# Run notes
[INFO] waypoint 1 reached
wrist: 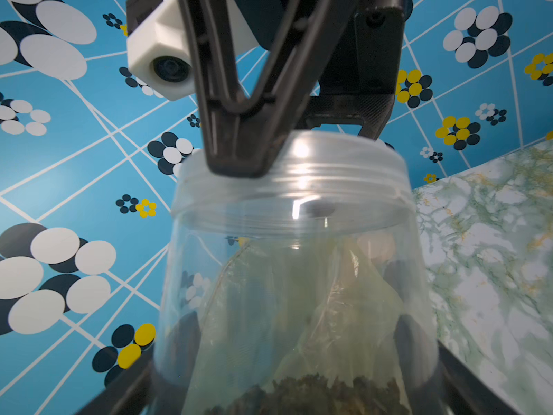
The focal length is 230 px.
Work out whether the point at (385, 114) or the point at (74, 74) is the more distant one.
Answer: the point at (74, 74)
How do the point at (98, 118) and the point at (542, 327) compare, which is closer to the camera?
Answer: the point at (542, 327)
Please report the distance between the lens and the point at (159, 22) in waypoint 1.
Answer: 10.8 cm
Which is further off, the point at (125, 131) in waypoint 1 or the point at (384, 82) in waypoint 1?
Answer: the point at (125, 131) in waypoint 1
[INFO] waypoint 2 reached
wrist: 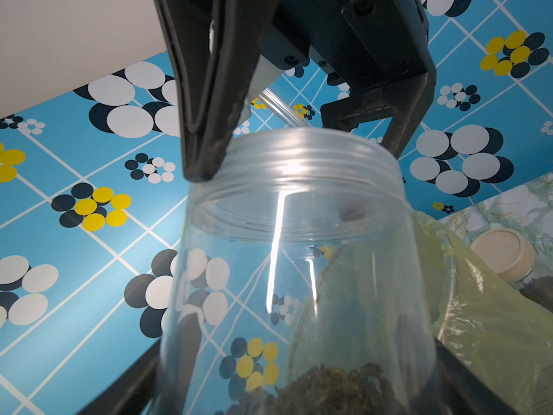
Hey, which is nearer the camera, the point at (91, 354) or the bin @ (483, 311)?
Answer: the bin @ (483, 311)
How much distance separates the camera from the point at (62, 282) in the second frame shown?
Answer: 41.4 cm
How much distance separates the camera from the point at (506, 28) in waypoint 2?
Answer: 39.0 cm
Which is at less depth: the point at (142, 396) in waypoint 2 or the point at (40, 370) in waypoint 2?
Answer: the point at (142, 396) in waypoint 2
